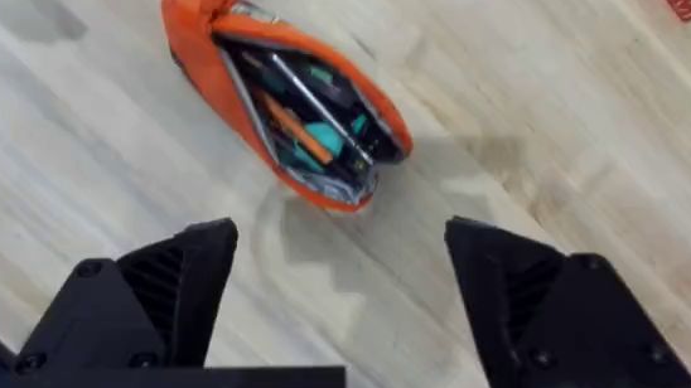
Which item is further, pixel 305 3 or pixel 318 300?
pixel 318 300

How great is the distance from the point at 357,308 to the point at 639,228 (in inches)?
11.03

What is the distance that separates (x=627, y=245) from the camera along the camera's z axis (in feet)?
1.46

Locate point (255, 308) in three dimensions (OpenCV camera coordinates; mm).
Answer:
(-88, 112, 447)

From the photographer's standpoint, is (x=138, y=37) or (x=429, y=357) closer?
(x=138, y=37)

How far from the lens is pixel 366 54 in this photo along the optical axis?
0.42 meters

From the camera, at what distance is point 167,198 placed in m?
0.43

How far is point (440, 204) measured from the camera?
1.437 feet

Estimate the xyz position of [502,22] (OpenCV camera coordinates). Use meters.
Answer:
(0.141, -0.155, 0.419)

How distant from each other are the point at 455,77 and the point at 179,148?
0.864 ft

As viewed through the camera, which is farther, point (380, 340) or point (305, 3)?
point (380, 340)

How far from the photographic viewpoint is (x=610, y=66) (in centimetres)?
42.5

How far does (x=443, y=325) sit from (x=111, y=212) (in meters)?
0.34

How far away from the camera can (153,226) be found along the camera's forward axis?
0.44m

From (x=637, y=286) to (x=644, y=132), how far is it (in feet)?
0.48

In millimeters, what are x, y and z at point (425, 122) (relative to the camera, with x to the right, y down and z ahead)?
(74, -66, 429)

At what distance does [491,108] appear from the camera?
42.8cm

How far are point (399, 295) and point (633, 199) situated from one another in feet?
0.79

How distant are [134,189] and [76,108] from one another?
0.09 meters

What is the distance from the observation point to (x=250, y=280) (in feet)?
1.46

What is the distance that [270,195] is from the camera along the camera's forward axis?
0.43 m
